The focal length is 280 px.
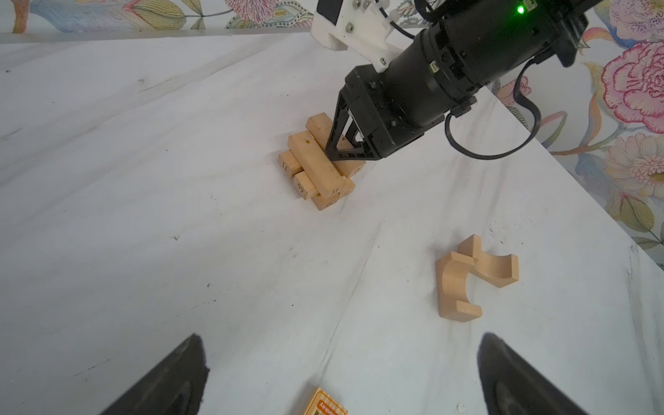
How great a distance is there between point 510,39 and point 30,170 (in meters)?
0.392

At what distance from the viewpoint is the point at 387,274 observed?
30.3 cm

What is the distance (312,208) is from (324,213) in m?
0.015

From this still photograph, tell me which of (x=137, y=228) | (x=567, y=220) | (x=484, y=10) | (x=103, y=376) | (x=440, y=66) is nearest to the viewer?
(x=484, y=10)

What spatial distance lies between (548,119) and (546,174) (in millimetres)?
167

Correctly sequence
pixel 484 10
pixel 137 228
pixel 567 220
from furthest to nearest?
pixel 567 220, pixel 137 228, pixel 484 10

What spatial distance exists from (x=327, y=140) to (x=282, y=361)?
192 mm

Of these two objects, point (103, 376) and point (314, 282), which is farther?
point (314, 282)

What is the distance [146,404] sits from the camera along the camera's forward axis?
0.072 metres

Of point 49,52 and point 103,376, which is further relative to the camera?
point 49,52

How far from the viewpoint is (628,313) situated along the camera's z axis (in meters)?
0.368

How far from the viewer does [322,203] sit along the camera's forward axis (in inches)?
12.25

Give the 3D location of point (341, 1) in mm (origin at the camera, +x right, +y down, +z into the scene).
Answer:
(8, -161, 225)

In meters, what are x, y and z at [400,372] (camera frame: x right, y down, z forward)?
(0.063, 0.140, 0.261)

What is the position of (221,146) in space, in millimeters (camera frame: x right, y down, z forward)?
(-127, -66, 325)

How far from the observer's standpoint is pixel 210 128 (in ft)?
1.091

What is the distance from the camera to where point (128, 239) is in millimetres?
254

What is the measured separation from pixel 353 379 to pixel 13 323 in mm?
253

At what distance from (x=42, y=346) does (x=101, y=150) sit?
6.52 inches

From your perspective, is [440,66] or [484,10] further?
[440,66]

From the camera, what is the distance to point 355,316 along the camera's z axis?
0.274 metres

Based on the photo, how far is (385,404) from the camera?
246 mm

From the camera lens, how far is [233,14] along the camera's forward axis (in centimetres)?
45.4
